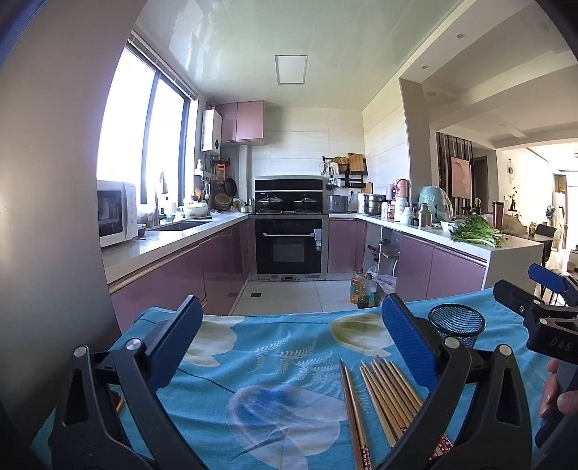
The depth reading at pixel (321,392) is 0.23 meters.
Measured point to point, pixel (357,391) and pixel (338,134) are 3.17 meters apart.
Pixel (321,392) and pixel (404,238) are 1.39 meters apart.
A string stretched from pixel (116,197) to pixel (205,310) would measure 0.78 meters.
